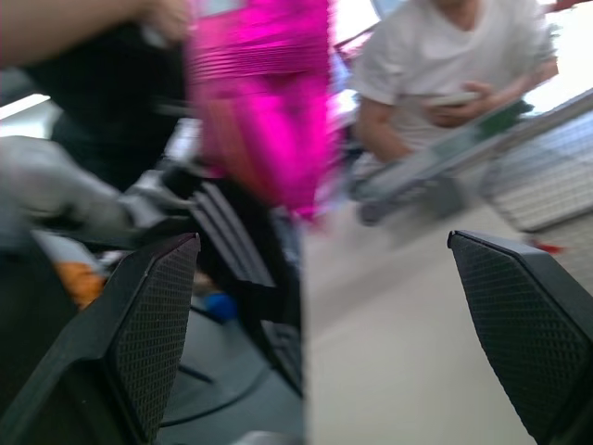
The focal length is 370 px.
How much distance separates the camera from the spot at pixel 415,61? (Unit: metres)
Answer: About 0.860 metres from the camera.
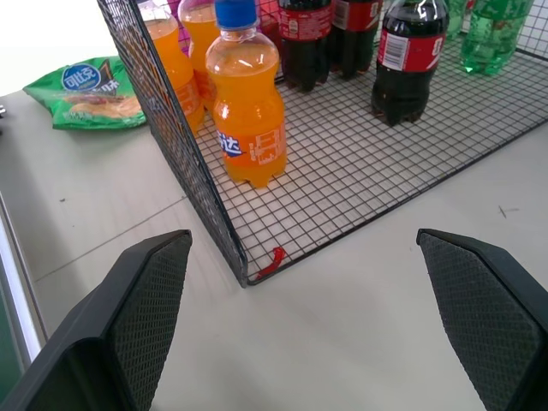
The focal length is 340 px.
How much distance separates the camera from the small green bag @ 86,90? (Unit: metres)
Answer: About 0.446 metres from the camera.
